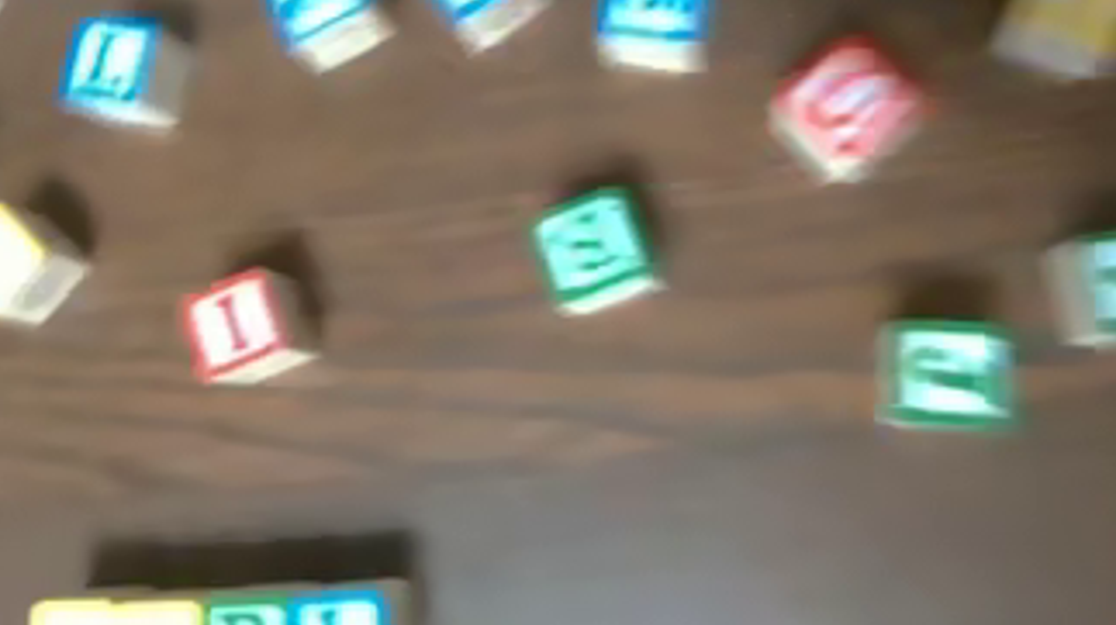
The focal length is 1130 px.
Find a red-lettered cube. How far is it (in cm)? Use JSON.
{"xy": [855, 101], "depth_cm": 34.1}
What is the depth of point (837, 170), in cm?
36.7
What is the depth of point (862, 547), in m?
0.347
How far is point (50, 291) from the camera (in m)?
0.404
